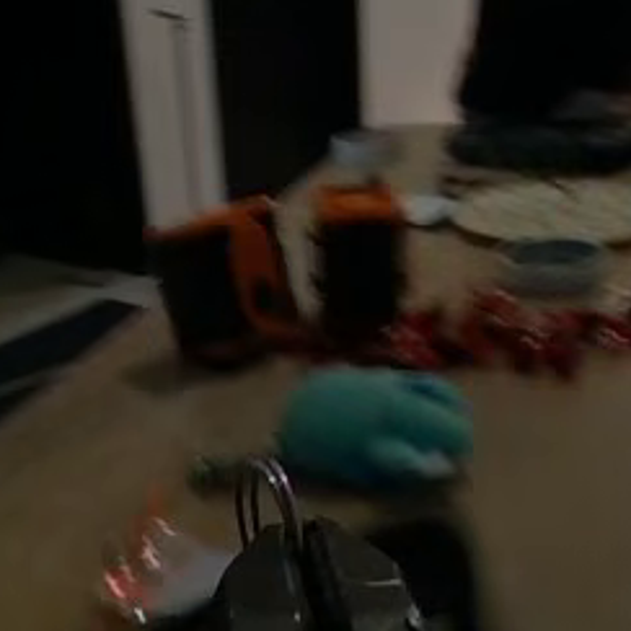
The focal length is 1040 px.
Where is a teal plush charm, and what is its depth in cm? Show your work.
Position in the image: (360, 425)
Endpoints: (283, 423), (472, 434)
Size in pixels = √((472 − 283)² + (434 − 423)²) = 189 px
Actual size ≈ 9.6 cm
Depth = focal length × actual size / size in pixels = 1040 × 9.6 / 189 = 52.8 cm
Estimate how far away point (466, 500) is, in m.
0.508
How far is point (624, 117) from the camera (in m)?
1.116
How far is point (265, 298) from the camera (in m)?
0.684
